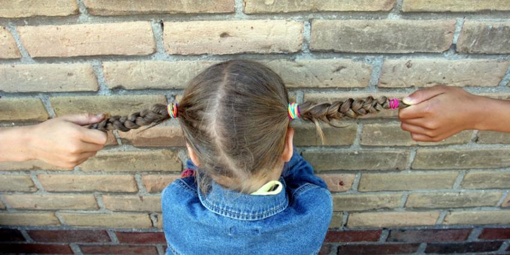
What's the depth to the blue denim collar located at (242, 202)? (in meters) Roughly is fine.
I'd estimate 0.53 m.
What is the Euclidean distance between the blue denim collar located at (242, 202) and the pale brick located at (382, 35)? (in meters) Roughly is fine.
About 0.31 m apart.
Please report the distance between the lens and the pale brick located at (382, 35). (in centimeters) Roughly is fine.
It's roughly 55 cm from the lens.
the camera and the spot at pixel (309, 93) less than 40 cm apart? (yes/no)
no
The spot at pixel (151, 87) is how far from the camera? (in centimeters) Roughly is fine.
That's 59 cm.
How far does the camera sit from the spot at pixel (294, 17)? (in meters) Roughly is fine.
Somewhere near 0.53 m.
